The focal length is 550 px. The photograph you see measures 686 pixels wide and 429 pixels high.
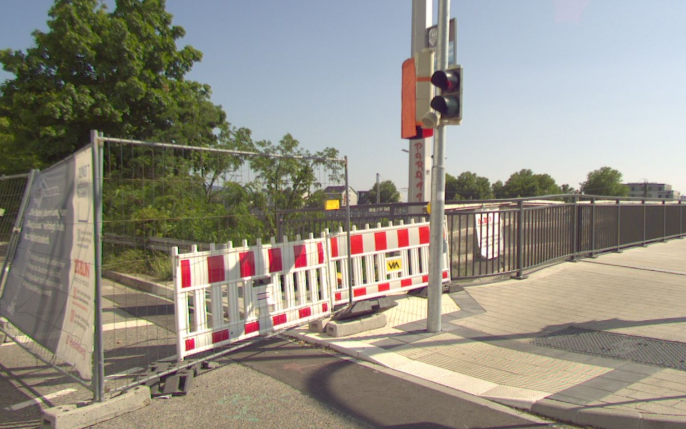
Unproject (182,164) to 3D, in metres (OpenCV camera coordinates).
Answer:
(-5.68, -1.73, 19.82)

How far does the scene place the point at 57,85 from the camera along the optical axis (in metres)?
20.9

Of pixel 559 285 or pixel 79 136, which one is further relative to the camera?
pixel 79 136

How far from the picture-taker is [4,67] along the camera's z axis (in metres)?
19.8

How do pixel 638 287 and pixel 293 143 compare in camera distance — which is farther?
pixel 293 143

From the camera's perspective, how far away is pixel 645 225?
1470 cm

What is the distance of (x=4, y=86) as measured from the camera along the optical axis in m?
20.8

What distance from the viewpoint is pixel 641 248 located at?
48.4 feet

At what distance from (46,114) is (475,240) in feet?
56.4

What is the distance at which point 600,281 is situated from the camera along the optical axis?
29.4 feet

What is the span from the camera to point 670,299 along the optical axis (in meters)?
7.44

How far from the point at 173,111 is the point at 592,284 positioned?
17154 millimetres

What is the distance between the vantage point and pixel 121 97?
20.9m

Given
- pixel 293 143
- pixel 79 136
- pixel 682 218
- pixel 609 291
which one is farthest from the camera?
pixel 79 136

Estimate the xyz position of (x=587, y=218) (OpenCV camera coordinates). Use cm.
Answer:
(508, 8, 1135)

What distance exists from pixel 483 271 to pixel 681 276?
3674 mm

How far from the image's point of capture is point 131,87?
64.1ft

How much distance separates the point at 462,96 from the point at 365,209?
10.7 ft

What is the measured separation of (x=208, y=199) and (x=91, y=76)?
7.14 meters

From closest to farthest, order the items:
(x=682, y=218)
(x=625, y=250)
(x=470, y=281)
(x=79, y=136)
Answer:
1. (x=470, y=281)
2. (x=625, y=250)
3. (x=682, y=218)
4. (x=79, y=136)

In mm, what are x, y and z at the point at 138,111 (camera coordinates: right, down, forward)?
(-8520, -4179, 23222)

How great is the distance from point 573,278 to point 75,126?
62.4 feet

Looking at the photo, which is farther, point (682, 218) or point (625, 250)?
point (682, 218)
